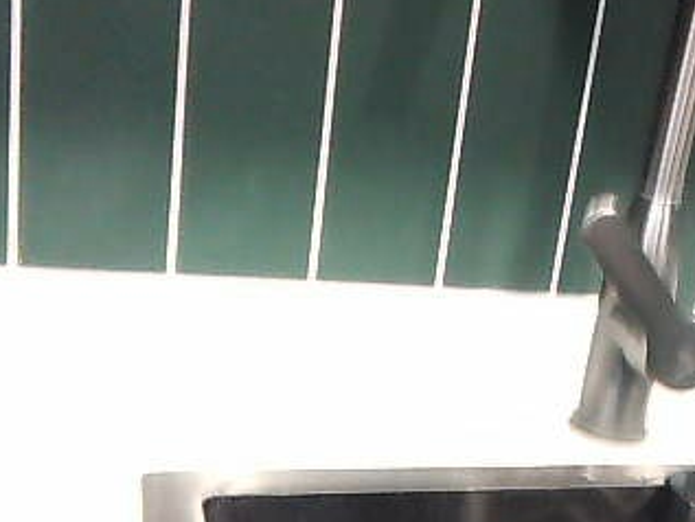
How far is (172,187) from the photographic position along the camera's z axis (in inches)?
21.50

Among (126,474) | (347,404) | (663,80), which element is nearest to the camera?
(126,474)

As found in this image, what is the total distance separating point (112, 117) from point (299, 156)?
0.315 feet

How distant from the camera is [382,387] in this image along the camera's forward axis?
23.00 inches

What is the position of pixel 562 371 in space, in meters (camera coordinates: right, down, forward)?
(0.136, 0.070, 0.618)

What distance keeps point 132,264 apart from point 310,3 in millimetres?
167

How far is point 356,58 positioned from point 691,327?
229 mm

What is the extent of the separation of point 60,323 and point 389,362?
0.180m

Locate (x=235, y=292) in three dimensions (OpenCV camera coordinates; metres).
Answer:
(-0.061, 0.018, 0.564)

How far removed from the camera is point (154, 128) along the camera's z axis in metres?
0.536

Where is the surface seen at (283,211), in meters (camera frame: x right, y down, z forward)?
(-0.035, -0.027, 0.562)

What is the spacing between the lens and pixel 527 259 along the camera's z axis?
1.972 feet

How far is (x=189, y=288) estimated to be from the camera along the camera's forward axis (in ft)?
1.830

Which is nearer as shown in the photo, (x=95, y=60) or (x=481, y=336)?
(x=95, y=60)

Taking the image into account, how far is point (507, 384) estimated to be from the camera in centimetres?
60.3

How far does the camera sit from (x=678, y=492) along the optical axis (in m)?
0.481

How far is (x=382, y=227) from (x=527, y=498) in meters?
0.182

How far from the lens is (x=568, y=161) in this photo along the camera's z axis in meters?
0.589

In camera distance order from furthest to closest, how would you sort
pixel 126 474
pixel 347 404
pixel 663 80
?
pixel 347 404 → pixel 663 80 → pixel 126 474

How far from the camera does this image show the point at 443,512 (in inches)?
18.43

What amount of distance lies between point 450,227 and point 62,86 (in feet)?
0.719

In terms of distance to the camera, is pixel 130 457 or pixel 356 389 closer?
pixel 130 457
